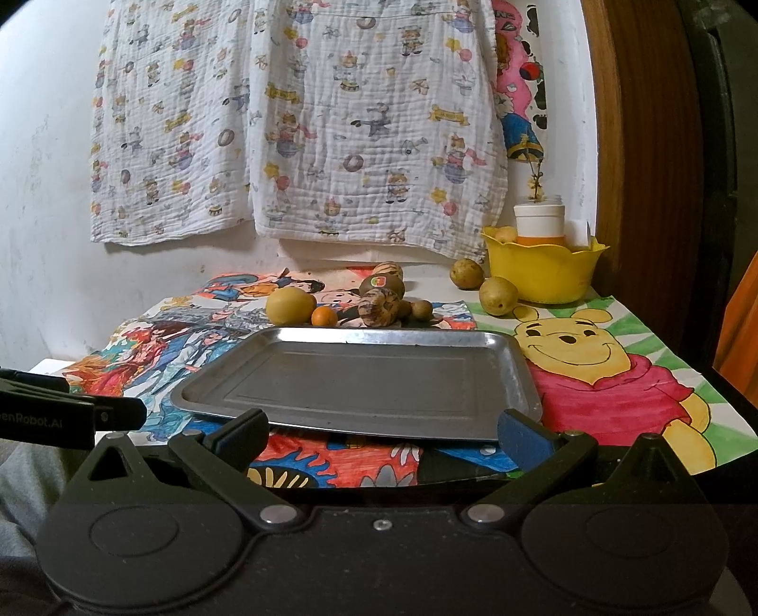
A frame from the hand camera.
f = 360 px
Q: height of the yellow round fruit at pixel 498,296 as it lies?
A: 4.7 centimetres.
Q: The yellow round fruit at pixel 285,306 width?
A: 6.6 centimetres.
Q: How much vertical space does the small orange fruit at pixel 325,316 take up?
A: 2.3 centimetres.
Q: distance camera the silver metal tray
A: 31.4 centimetres.
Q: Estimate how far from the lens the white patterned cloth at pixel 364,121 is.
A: 55.7 centimetres.
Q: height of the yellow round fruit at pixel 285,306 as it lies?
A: 4.3 centimetres.
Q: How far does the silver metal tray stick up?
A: 2.7 centimetres.
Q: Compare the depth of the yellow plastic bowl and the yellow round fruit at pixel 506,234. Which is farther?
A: The yellow round fruit.
